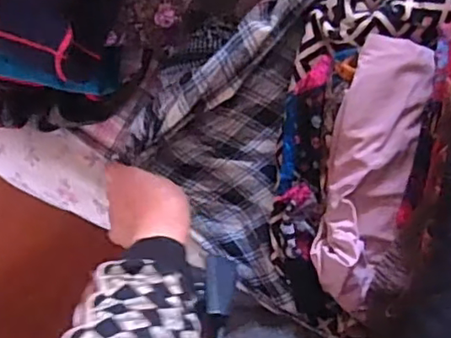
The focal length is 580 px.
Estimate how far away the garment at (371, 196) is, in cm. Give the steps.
Edge pixels: (401, 38), (335, 301)
True size ~ 25.8 cm
Size in pixels = sqrt((401 - 335)**2 + (301 - 38)**2) = 271 px
Depth = focal length * true size / size in pixels = 580 * 25.8 / 271 = 55.2 cm
